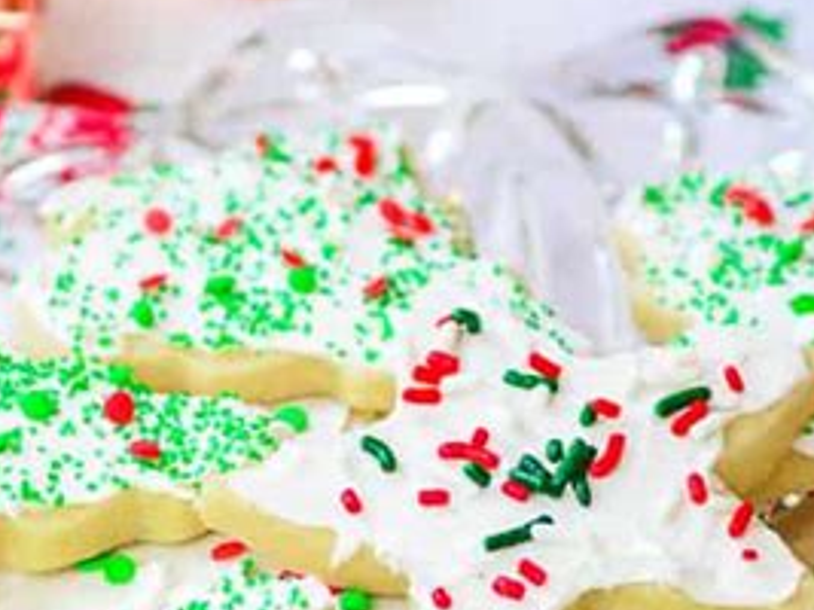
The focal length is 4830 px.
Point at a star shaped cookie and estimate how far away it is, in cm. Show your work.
Position in the image: (544, 501)
Edge pixels: (208, 520), (775, 459)
Apparent span = √((775 − 208)² + (520 − 459)²) = 570 px
True span ≈ 6.4 cm
Distance from the camera = focal length × true span ÷ apparent span = 4830 × 6.4 ÷ 570 = 54.2 cm
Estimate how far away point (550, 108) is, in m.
0.652
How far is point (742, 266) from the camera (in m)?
0.591
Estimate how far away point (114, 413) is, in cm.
56.3
